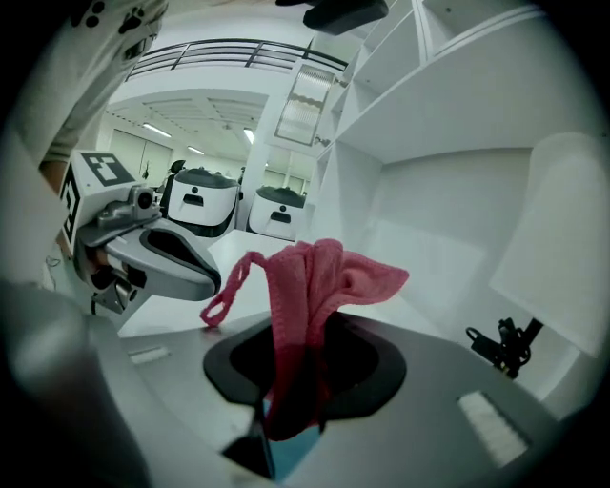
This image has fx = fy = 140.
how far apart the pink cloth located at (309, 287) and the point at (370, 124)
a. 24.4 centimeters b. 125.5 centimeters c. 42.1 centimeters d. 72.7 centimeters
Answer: c.
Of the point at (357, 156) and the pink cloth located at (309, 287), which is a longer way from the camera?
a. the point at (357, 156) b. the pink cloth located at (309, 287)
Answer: a.
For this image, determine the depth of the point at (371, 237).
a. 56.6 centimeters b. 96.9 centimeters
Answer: a.
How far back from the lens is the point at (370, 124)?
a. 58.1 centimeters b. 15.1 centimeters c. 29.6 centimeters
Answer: c.
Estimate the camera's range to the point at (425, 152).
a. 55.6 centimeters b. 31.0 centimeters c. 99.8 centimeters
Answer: b.
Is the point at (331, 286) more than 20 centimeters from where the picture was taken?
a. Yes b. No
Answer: b.
